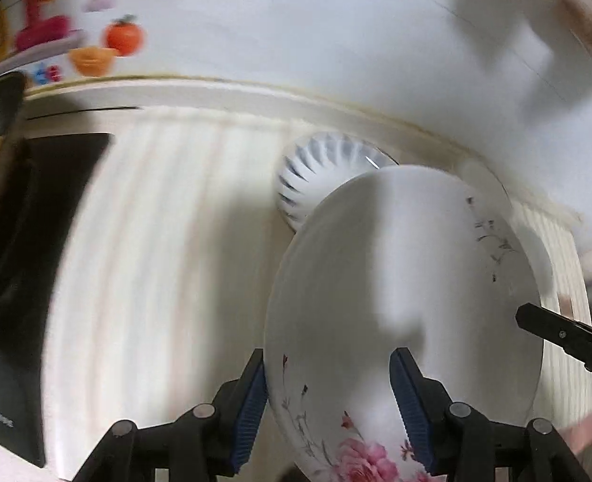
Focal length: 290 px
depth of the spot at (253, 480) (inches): 8.6
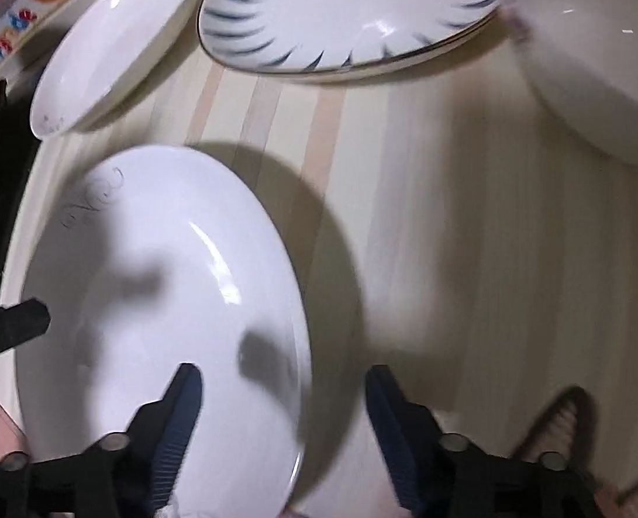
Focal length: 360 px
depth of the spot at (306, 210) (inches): 5.7
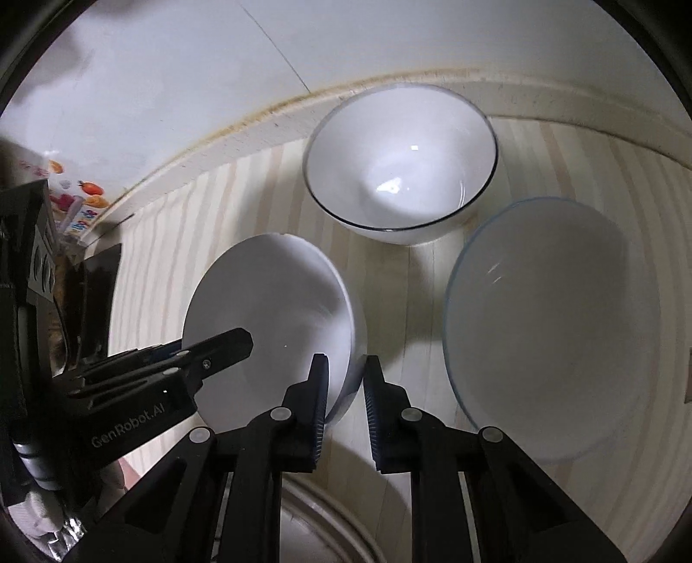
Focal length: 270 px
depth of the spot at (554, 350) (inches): 5.2
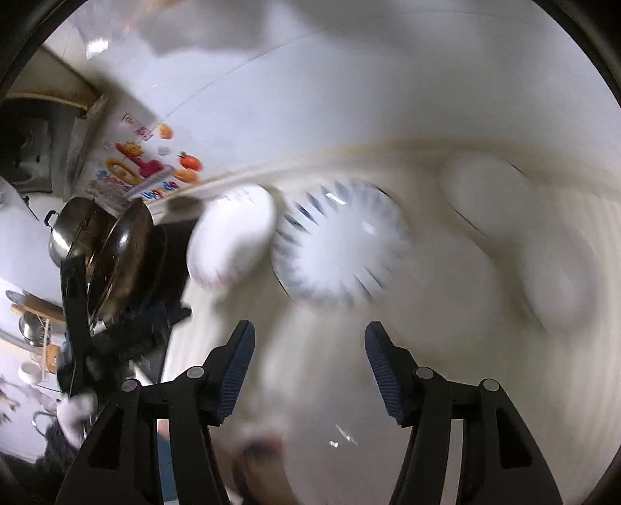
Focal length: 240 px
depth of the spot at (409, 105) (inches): 9.1
